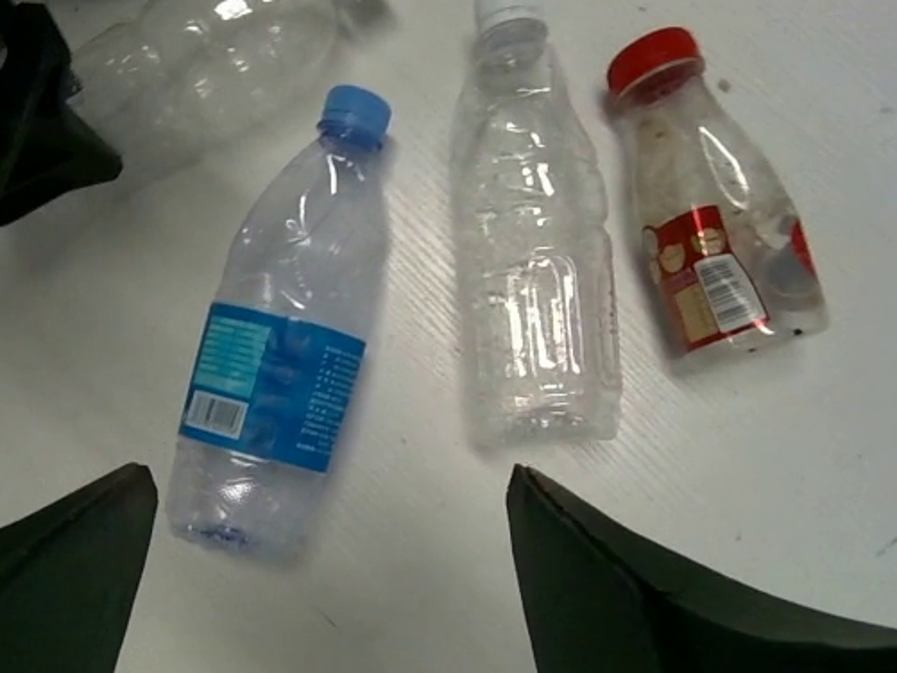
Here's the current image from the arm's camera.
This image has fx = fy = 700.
Give the true size of the small red-capped bottle at (724, 235) along its longest axis. Give it in centimeters. A rough figure will do. Spell it out.
Answer: fifteen centimetres
For this image, determine the depth of the red cap at (668, 47). Give it in centimeters. A rough figure will do. Spell it out.
Answer: thirty centimetres
Give me the depth of the small red-capped bottle at (724, 235). Give it in centimeters. A rough figure will do. Spell it out.
Answer: twenty-nine centimetres
